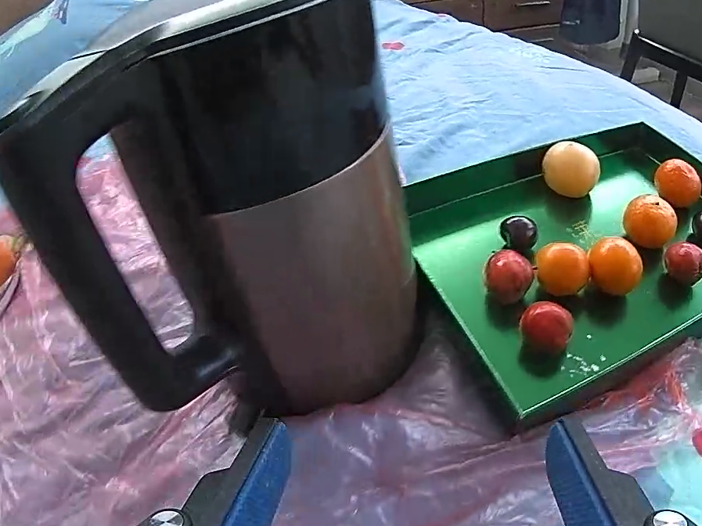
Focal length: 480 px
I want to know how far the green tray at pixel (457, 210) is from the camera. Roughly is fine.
approx. 40 centimeters
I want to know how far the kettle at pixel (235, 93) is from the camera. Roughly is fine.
approx. 15 centimeters
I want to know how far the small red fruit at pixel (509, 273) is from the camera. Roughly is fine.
approx. 31 centimeters
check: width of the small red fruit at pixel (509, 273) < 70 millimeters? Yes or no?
yes
